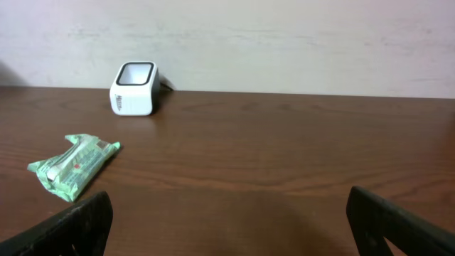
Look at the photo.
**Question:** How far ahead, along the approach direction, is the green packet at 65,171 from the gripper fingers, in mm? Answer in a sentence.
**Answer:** Only counting the approach direction, the green packet at 65,171 is forward of the fingertip plane by 172 mm.

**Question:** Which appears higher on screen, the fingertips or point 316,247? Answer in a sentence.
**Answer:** The fingertips are higher in the photo.

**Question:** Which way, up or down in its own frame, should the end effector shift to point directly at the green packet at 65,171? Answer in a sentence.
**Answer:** To aim directly at the green packet at 65,171, the end effector must shift, in its own frame, down.

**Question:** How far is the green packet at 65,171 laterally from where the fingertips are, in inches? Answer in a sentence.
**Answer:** The sideways correction needed to align the end effector with the green packet at 65,171 is 8 in to the left.

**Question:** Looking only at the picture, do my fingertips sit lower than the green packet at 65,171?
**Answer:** Yes.

